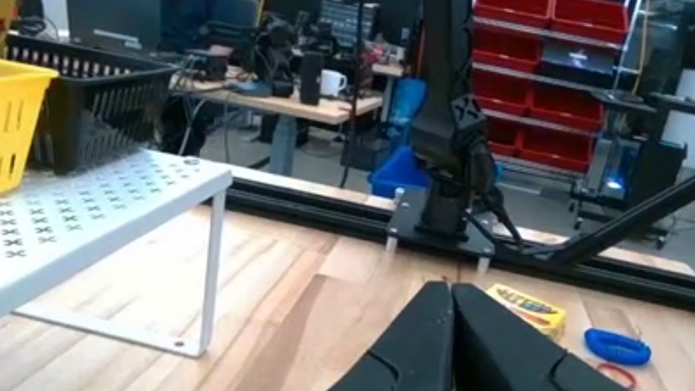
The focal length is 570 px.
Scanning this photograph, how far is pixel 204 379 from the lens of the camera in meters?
0.383

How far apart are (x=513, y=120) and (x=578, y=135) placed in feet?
1.441

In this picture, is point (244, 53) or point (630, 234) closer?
point (630, 234)

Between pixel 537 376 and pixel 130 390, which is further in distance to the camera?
pixel 130 390

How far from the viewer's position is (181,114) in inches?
90.85

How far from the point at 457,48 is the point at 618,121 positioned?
3.371m

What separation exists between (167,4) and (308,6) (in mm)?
1701

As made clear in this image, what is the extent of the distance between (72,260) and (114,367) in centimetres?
18.0

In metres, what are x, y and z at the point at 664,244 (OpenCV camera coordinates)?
(1.908, 0.294, 3.237)

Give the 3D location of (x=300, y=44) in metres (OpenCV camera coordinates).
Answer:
(-0.168, -0.567, 2.185)

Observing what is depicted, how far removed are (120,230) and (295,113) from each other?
1.626 m

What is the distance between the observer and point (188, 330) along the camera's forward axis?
435 millimetres

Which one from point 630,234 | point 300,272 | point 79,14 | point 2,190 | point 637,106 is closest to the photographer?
point 2,190

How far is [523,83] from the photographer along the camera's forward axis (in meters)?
3.718

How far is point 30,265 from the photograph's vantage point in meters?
0.215

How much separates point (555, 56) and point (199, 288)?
3.580 meters

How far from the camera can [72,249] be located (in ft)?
0.763

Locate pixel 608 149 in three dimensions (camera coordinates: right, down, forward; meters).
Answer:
(1.690, -0.297, 3.541)

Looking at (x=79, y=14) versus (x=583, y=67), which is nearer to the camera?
(x=79, y=14)

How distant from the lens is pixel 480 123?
2.002 ft

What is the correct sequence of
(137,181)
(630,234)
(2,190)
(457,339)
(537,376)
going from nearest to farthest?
(537,376) → (457,339) → (2,190) → (137,181) → (630,234)

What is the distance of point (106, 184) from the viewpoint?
0.309 m

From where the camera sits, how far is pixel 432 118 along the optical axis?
0.611 meters
